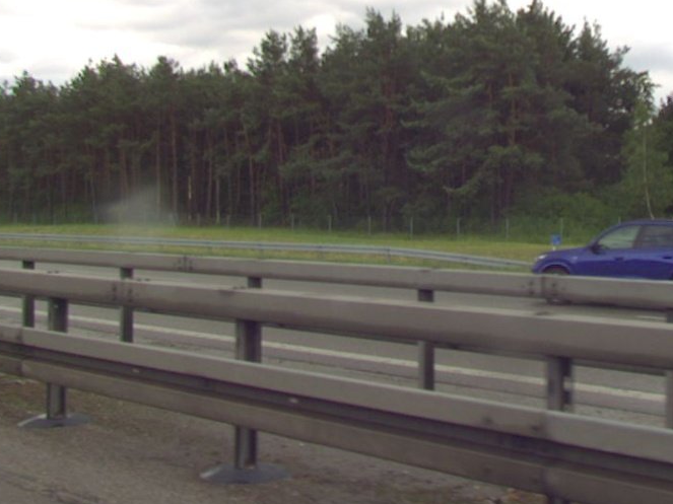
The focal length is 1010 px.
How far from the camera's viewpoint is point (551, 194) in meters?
56.9

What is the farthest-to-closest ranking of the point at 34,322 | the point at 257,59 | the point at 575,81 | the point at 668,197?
1. the point at 257,59
2. the point at 575,81
3. the point at 668,197
4. the point at 34,322

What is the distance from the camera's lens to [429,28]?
77993 mm

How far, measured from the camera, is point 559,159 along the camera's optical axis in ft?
191

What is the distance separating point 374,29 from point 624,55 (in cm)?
1787

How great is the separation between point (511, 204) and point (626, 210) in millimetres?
8081

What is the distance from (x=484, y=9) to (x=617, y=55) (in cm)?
1430

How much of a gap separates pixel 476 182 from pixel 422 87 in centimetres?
1198

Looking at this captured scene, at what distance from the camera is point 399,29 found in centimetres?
6613

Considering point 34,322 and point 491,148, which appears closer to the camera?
point 34,322

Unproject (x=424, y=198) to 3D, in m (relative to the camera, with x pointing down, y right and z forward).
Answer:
(-3.12, 5.29, 59.27)

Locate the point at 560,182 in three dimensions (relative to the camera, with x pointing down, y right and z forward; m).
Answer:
(-4.08, 13.52, 59.78)

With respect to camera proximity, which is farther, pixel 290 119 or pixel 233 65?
pixel 233 65

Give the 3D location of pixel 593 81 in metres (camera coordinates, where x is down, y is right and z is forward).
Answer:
(-10.29, 16.02, 61.38)

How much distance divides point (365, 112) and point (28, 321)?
158 feet

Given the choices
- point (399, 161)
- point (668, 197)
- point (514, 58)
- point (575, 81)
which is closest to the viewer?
point (668, 197)

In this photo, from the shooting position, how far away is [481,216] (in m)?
60.3

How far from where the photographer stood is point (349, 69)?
63.3 m

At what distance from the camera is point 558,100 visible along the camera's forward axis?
5706 centimetres

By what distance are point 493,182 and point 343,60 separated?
15180mm

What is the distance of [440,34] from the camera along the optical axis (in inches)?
2565

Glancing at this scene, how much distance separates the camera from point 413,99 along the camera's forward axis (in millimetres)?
60952

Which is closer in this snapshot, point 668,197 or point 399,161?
point 668,197
